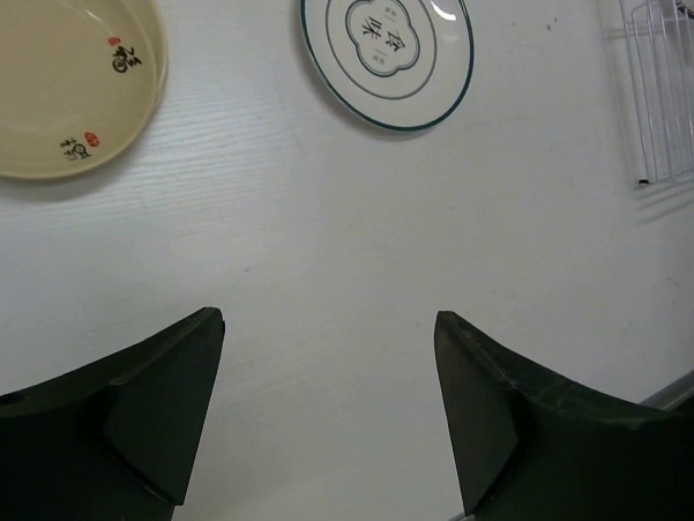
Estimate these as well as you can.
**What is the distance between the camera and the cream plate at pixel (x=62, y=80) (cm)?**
approx. 30.1 cm

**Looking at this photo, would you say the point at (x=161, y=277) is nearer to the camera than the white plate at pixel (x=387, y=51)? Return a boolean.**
true

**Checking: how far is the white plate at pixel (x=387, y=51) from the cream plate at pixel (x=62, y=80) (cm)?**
approx. 26.5 cm

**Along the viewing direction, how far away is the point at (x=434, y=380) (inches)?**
approx. 17.4 in

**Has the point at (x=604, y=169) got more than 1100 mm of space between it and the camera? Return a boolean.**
false

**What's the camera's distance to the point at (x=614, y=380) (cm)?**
approx. 56.4 cm

